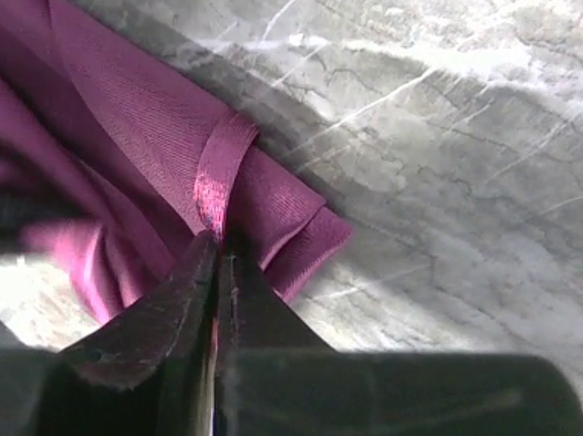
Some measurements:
- end effector lateral offset to the cloth at pixel (45, 103) (inches): 2 to the left
